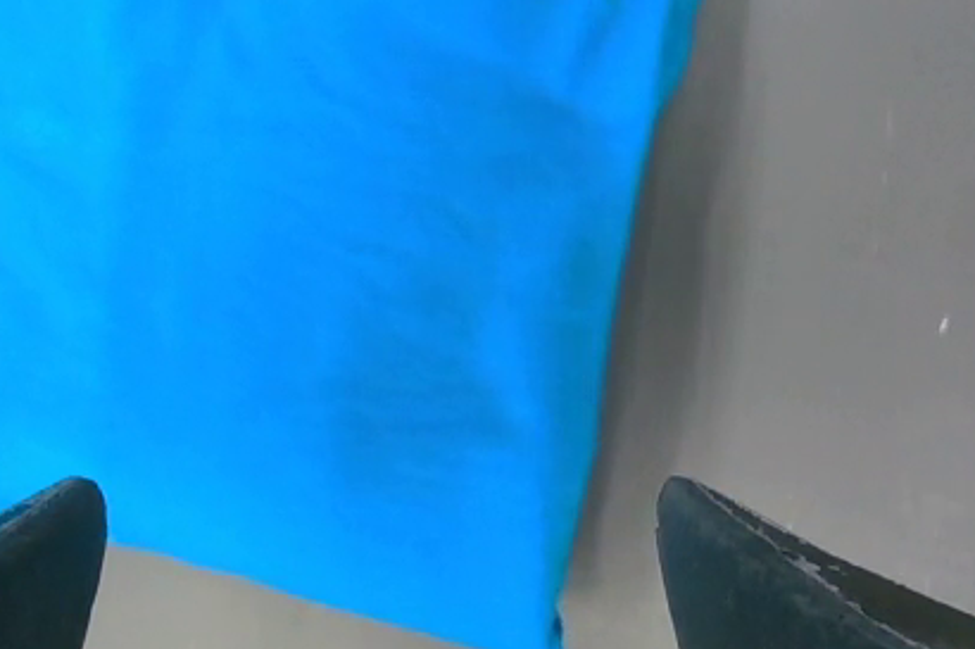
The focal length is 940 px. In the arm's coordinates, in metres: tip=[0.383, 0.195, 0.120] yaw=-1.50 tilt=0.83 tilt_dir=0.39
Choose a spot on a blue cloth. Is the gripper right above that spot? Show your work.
Blue cloth: pixel (236, 117)
Going straight down, the gripper lands at: (473, 438)
Offset right in the picture ≈ -0.067 m
Offset up in the picture ≈ 0.076 m
Picture right, in the arm's axes = (cos(yaw), sin(yaw)) = (cos(-1.50), sin(-1.50)) = (0.071, -0.997)
Picture up, in the arm's axes = (-sin(yaw), cos(yaw)) = (0.997, 0.071)
Move = offset right × picture right + offset up × picture up = -0.067 × (0.071, -0.997) + 0.076 × (0.997, 0.071) = (0.071, 0.072) m
Target = tip + move = (0.383, 0.195) + (0.071, 0.072) = (0.454, 0.267) m
Length of the move = √(0.071² + 0.072²) = 0.101 m
Lined up (within 0.02 m)? 0.101 ≥ 0.02, so no
